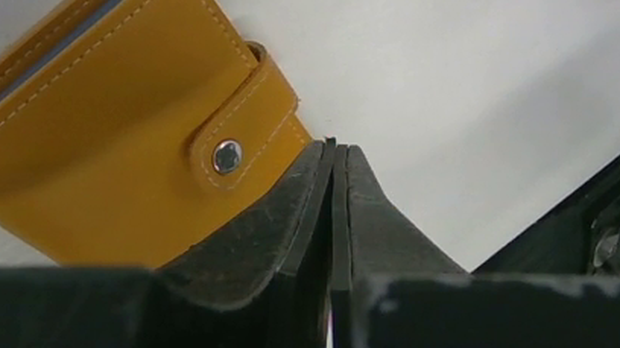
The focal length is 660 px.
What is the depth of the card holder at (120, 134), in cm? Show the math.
Actual size ≈ 7.4 cm
Edge pixels: (10, 230), (238, 33)
Apparent size = √((238 - 10)² + (230 - 33)²) = 301 px
Distance from the camera = focal length · actual size / apparent size = 660 · 7.4 / 301 = 16.2 cm
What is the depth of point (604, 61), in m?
0.363
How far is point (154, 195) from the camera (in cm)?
17.8
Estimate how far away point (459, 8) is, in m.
0.266
